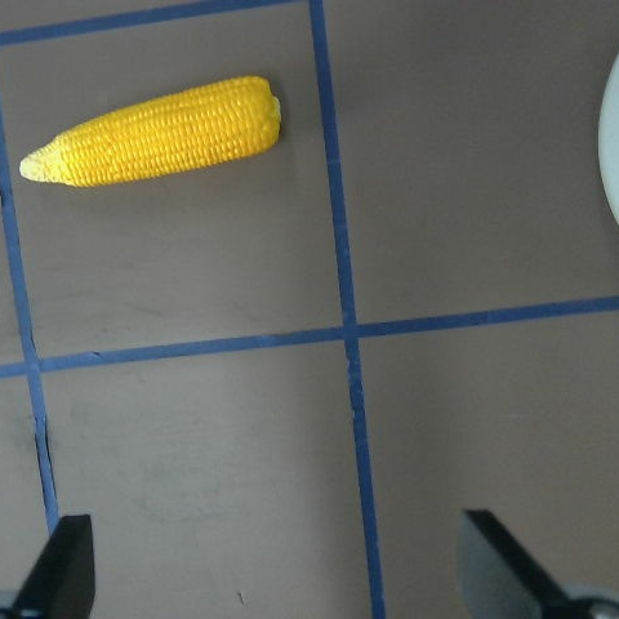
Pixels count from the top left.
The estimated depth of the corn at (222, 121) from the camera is 38.0 centimetres.
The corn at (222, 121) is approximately 4.7 centimetres in width.
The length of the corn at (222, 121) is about 18.2 centimetres.
